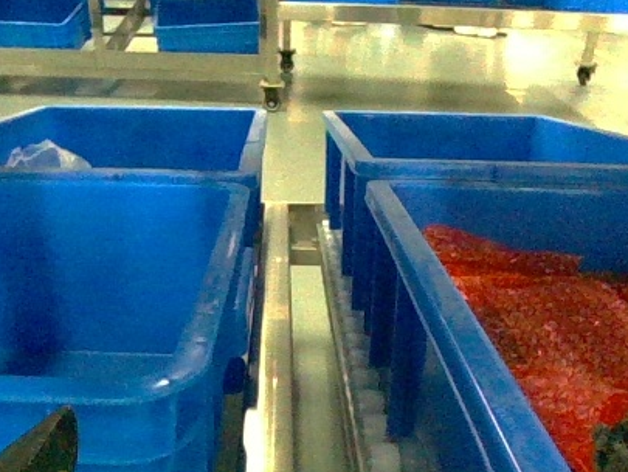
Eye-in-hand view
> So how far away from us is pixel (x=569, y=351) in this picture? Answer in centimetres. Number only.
39.8
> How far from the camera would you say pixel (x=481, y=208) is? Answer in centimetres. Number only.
53.2
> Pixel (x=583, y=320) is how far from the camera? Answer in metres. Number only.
0.426
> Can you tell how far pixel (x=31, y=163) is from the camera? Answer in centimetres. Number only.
73.6
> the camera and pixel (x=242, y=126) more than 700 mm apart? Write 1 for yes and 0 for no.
1
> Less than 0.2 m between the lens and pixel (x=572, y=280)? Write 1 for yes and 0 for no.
0
